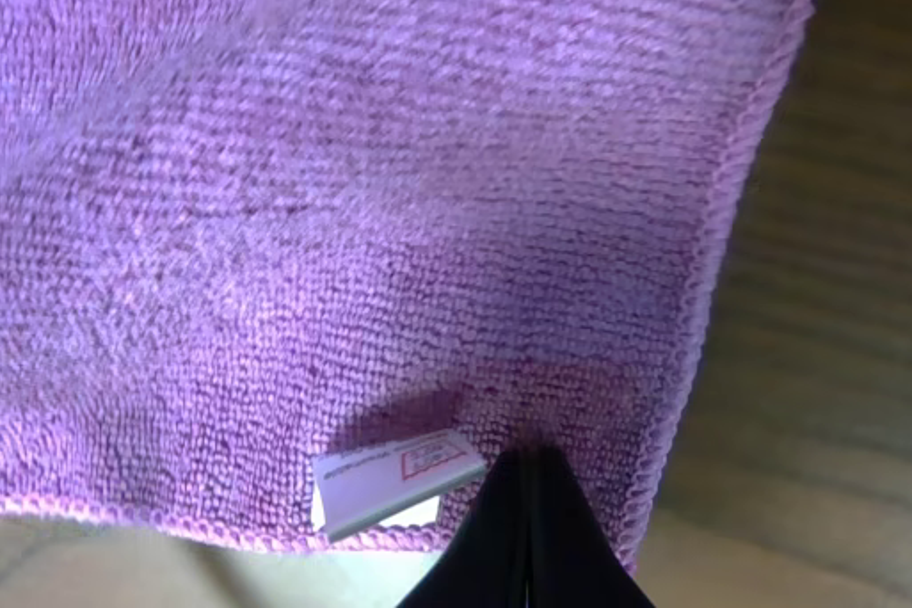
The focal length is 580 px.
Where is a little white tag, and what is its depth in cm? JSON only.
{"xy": [374, 482], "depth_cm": 9.1}
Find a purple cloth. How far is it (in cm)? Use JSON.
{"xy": [352, 189], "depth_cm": 8.6}
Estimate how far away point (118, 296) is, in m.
0.089
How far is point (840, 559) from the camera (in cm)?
9.9
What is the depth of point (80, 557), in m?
0.104
